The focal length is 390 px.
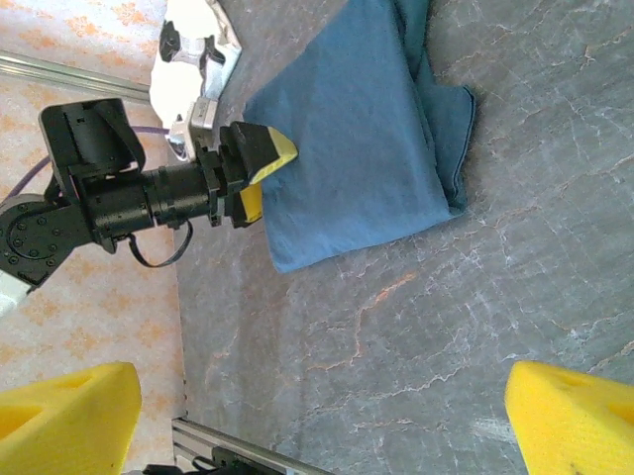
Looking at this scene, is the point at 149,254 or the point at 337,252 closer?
the point at 337,252

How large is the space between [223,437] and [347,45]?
1.926 ft

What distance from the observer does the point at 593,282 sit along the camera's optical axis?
0.227 m

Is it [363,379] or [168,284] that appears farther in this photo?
[168,284]

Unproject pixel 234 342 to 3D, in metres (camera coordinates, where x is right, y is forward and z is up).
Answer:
(-0.130, 0.579, -0.163)

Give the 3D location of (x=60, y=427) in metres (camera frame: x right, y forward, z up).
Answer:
(-0.046, 0.067, -0.034)

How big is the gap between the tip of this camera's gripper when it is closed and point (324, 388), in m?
0.351

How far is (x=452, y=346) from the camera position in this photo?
0.983 ft

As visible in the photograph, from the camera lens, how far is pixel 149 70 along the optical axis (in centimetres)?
84.3

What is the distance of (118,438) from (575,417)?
3.68 inches

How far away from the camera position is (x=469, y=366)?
0.947ft

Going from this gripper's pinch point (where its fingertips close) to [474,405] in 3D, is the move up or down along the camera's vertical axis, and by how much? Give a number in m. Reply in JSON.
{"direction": "down", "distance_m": 0.092}

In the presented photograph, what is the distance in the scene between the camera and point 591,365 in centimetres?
22.8

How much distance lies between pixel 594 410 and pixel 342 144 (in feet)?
1.021

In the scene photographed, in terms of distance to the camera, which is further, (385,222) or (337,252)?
(337,252)

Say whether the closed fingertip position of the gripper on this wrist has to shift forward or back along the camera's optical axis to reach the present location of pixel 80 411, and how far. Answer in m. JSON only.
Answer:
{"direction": "back", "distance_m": 0.021}

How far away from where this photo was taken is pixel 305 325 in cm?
44.3

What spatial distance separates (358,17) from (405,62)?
0.069 meters

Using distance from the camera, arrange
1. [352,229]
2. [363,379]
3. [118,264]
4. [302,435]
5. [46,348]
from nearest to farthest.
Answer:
[352,229] → [363,379] → [302,435] → [46,348] → [118,264]

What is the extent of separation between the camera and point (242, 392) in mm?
560

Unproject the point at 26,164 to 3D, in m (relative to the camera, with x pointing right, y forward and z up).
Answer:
(-0.563, 0.732, 0.133)

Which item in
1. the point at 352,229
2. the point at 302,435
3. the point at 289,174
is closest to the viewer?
the point at 352,229

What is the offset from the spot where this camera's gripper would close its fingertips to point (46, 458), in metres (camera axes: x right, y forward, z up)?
(-0.046, -0.029, -0.002)

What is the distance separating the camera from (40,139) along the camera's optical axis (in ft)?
2.480

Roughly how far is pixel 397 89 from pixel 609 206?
165 mm

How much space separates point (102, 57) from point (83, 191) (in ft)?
1.963

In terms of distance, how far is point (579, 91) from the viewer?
232mm
